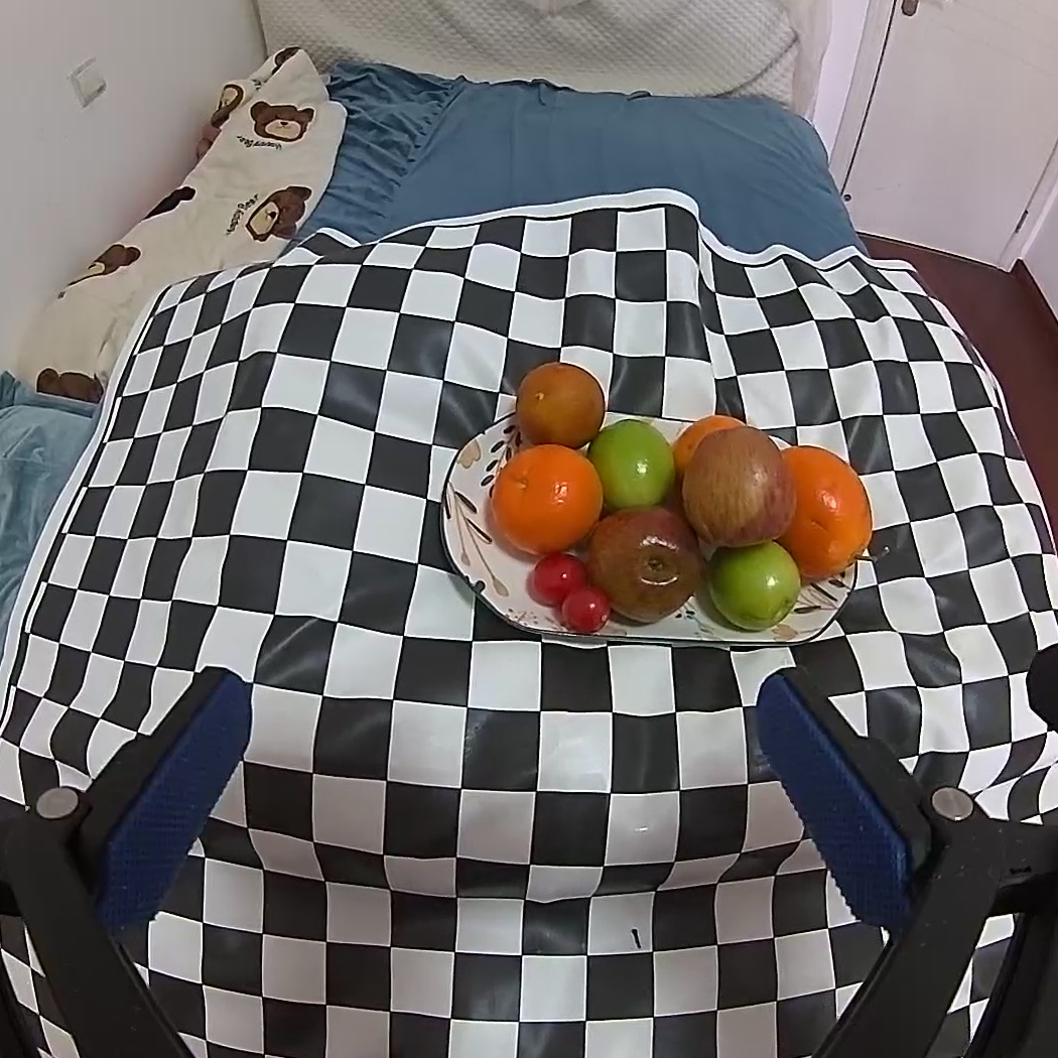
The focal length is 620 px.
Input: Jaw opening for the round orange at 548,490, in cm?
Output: about 6.6 cm
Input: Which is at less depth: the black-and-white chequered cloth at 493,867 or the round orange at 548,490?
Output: the black-and-white chequered cloth
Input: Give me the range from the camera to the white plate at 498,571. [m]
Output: about 0.376 m
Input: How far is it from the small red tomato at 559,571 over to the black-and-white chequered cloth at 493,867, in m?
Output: about 0.174 m
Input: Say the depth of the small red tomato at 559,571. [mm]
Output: about 353 mm
